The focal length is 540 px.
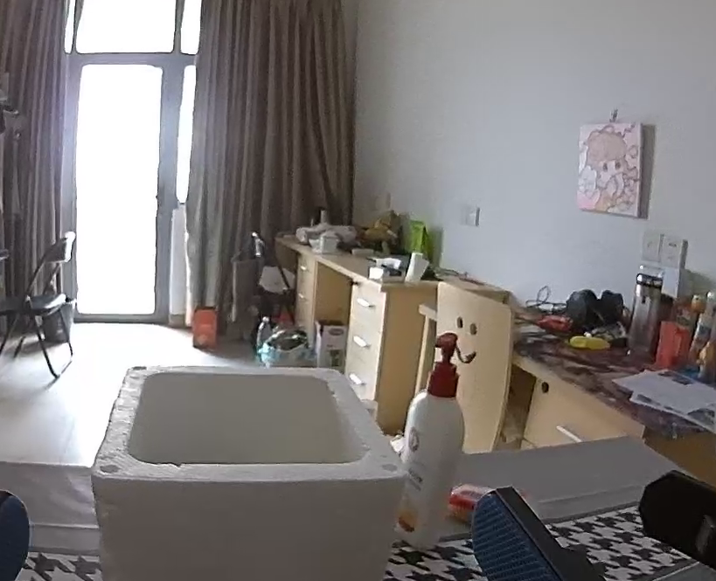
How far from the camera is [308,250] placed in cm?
300.9

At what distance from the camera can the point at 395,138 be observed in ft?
10.76

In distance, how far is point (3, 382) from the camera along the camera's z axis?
93.54 inches

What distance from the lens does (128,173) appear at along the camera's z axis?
3600 millimetres

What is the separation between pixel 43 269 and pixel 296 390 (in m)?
2.95

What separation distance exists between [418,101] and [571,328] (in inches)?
75.44

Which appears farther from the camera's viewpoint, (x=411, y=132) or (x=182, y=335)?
(x=182, y=335)

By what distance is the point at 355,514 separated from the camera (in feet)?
0.92

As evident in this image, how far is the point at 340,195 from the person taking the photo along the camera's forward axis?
3.98 m

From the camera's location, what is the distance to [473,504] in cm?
51.4

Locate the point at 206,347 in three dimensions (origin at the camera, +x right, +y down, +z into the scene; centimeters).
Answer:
(-98.9, 37.2, 342.6)

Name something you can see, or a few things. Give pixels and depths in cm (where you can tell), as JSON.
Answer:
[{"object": "white pump bottle", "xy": [432, 453], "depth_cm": 45.2}, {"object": "white foam box", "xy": [245, 567], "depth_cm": 26.8}, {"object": "small red packet", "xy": [467, 499]}]

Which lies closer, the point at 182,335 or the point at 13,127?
the point at 13,127

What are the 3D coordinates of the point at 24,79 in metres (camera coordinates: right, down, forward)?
(-2.226, -1.549, 3.030)

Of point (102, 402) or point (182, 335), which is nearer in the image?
point (102, 402)

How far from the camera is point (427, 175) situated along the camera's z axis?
2893mm

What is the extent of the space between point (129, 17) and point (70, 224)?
5.460 feet

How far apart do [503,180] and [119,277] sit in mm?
2814
